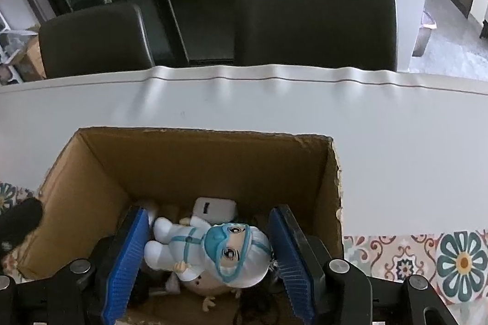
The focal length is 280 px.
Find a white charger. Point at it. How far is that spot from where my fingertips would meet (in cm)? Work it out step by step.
Where the fingertips would meet: at (210, 217), depth ≈ 12.9 cm
White charger: at (215, 209), depth ≈ 28.8 cm
Forward = object depth − fingertip depth = 28.8 − 12.9 = 15.9 cm
Right of the fingertips ≈ 0.6 cm
Down from the fingertips ≈ 3.6 cm
Straight-line distance = √(forward² + right² + down²) = √(15.9² + 0.6² + 3.6²) = 16.3 cm
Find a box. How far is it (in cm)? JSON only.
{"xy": [200, 147], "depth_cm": 23.3}
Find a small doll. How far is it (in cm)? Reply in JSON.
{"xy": [204, 253], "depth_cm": 9.9}
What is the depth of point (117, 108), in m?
0.508
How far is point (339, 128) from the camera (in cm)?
38.0
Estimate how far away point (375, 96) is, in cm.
39.9
